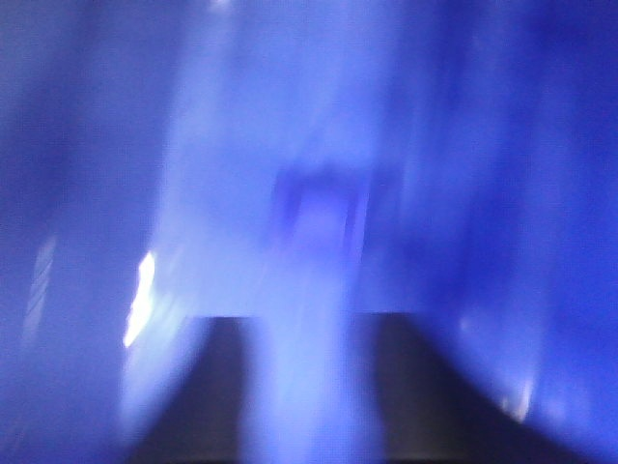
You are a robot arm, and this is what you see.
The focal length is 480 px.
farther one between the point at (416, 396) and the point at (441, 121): the point at (441, 121)
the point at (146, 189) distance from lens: 28.8 cm
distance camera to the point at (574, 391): 27.6 cm
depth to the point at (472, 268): 30.1 cm
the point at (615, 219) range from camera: 28.1 cm
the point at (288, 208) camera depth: 29.6 cm
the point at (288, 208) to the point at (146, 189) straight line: 8.6 cm
